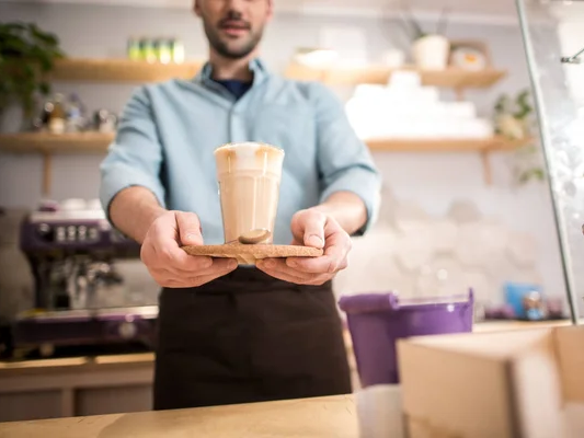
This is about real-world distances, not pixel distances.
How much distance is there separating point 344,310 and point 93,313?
60.8 inches

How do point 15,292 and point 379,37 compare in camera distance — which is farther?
point 379,37

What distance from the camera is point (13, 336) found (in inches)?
79.9

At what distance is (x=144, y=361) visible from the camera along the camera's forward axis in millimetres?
1936

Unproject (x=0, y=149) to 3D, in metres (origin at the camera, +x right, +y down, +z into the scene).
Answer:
(-1.73, -0.41, 2.78)

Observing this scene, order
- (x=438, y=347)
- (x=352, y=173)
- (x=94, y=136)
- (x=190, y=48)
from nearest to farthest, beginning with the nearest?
(x=438, y=347) < (x=352, y=173) < (x=94, y=136) < (x=190, y=48)

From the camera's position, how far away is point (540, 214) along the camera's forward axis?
3158 mm

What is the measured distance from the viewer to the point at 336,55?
2860 millimetres

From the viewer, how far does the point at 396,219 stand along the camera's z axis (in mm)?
3023

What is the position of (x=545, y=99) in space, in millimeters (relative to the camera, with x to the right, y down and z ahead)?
(555, -263, 988)

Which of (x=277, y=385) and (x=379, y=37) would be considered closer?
(x=277, y=385)

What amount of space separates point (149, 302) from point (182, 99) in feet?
5.15

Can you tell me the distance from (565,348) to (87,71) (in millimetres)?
2972

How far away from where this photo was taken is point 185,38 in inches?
121

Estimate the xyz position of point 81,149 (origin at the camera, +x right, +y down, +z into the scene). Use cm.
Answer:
(-127, -42, 281)

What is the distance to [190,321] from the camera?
1186 millimetres

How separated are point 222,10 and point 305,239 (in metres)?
0.98

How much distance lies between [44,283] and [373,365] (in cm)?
212

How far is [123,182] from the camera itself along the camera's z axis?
1.12 metres

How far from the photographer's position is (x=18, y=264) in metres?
2.71

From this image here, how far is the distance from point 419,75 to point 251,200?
244 cm

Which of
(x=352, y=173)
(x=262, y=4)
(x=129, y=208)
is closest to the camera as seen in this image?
(x=129, y=208)

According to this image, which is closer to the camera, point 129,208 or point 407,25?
point 129,208
